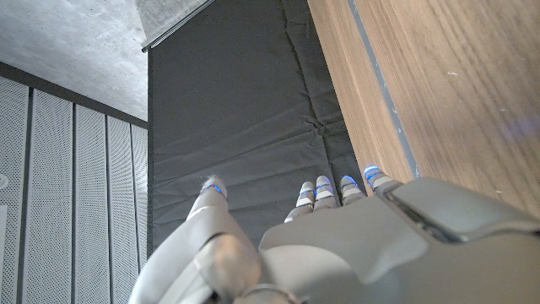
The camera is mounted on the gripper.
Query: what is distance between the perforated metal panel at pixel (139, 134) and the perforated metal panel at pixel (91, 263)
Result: approximately 0.952 m
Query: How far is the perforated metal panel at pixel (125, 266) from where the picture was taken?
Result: approximately 1.315 m
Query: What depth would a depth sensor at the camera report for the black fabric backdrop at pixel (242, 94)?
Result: approximately 0.753 m
